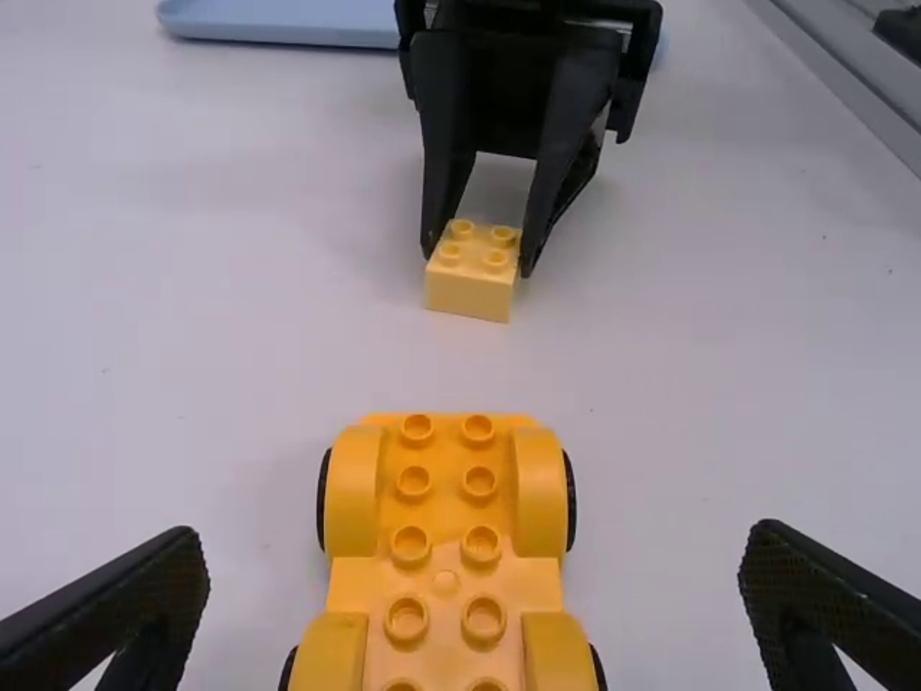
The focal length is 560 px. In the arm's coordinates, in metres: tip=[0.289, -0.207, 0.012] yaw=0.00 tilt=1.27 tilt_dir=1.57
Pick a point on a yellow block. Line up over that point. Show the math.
Yellow block: pixel (471, 272)
Spot straight below the gripper: (477, 622)
Offset right in the image ≈ -0.001 m
Offset up in the image ≈ 0.120 m
Image right, in the arm's axes = (cos(yaw), sin(yaw)) = (cos(0.00), sin(0.00)) = (1.000, 0.000)
Image up, in the arm's axes = (-sin(yaw), cos(yaw)) = (0.000, 1.000)
Move = offset right × image right + offset up × image up = -0.001 × (1.000, 0.000) + 0.120 × (0.000, 1.000) = (-0.001, 0.120) m
New position = tip + move = (0.289, -0.207) + (-0.001, 0.120) = (0.288, -0.087) m
Length of the move = √((-0.001)² + 0.120²) = 0.120 m
Lined up before the move (within 0.02 m)? 0.120 ≥ 0.02, so no
